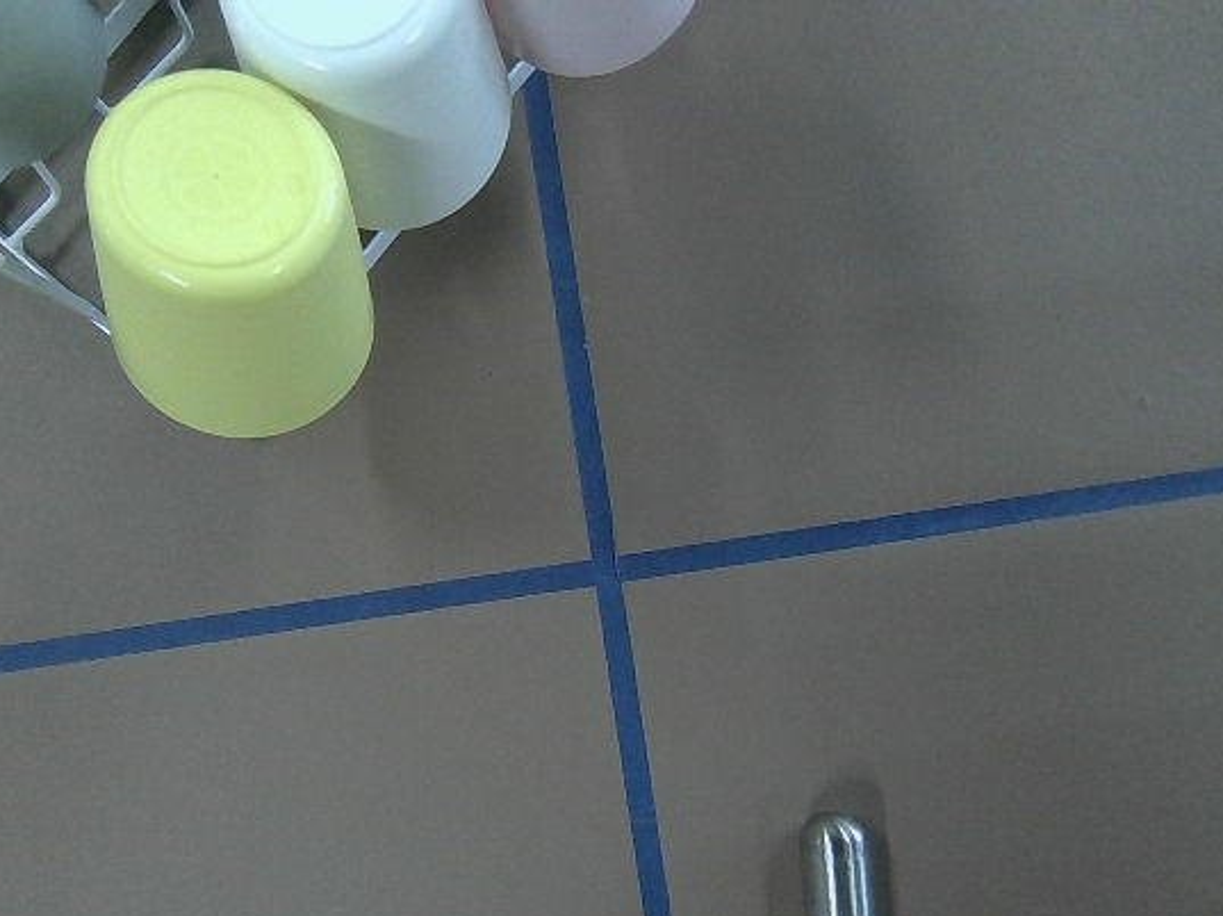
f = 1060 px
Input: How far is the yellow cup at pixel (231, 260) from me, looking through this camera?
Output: 23.8 cm
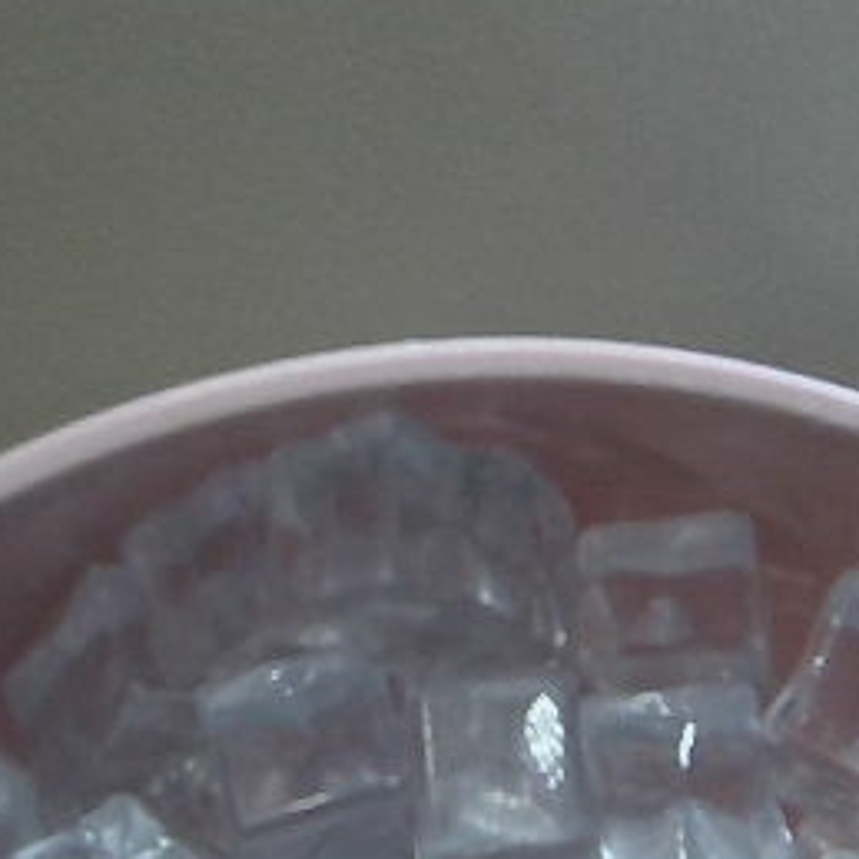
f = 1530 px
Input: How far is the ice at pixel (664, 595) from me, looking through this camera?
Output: 18.4 cm
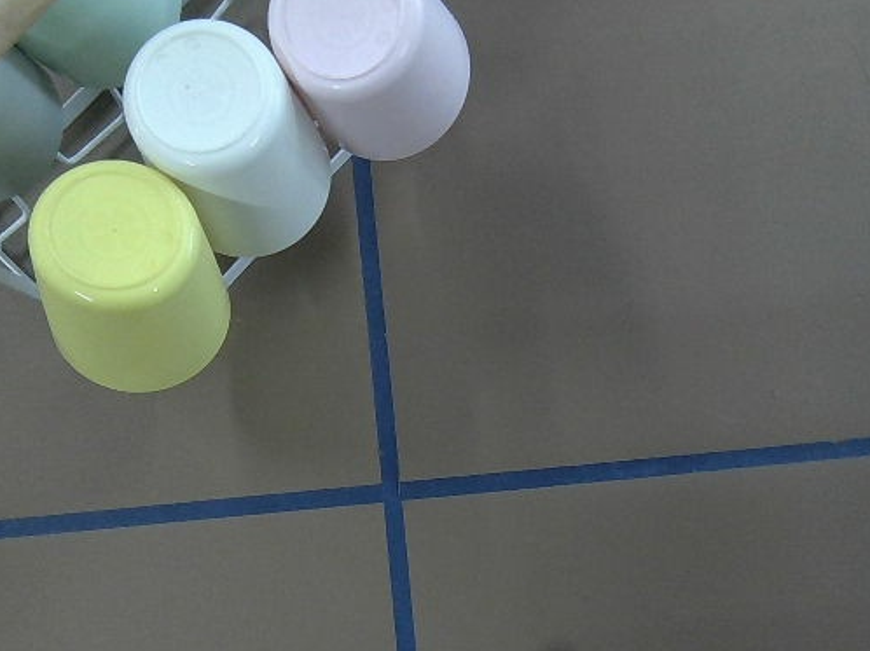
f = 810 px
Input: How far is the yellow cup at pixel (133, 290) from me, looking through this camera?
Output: 28.1 cm
